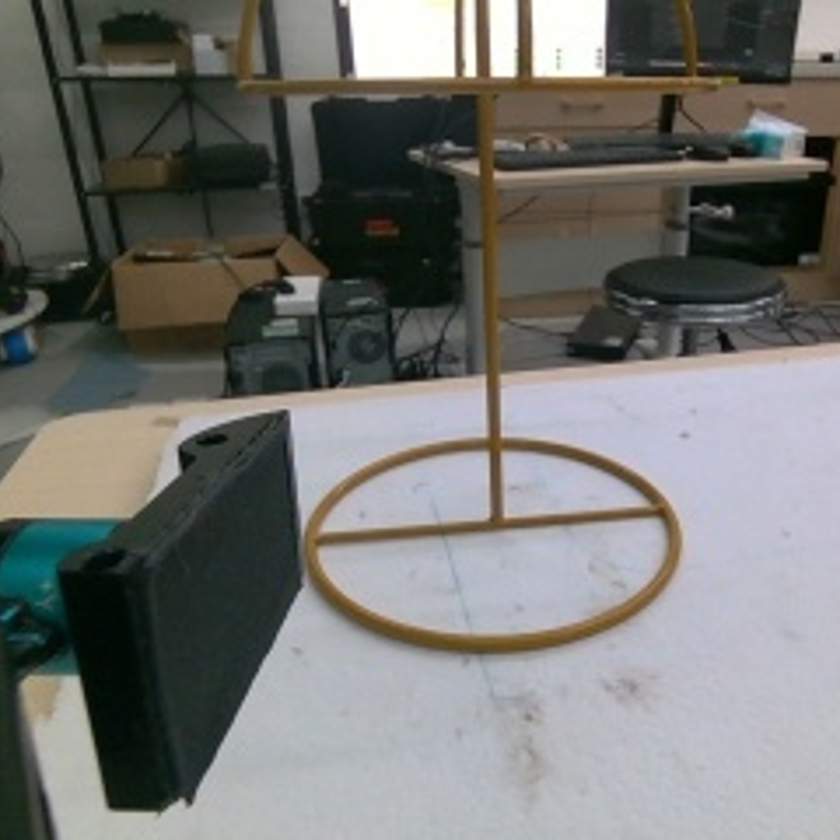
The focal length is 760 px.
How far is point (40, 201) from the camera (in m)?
2.866
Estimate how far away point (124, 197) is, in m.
2.970
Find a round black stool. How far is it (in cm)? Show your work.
Location: (687, 292)
Edges: (610, 306), (782, 306)
Span in the image = 782 − 610 = 172 px
Physical span ≈ 28.8 cm
Depth = focal length × physical span ÷ span in the image = 760 × 28.8 ÷ 172 = 127.3 cm
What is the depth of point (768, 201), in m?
2.855
